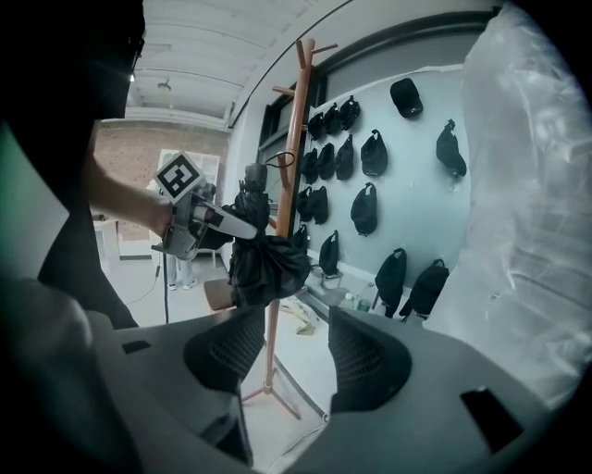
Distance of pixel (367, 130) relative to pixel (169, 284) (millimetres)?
Roughly 2556 millimetres.
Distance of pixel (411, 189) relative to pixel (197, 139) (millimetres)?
Roughly 3268 millimetres.
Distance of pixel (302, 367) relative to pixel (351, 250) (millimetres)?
Roughly 788 millimetres.
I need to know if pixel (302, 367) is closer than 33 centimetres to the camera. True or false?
false
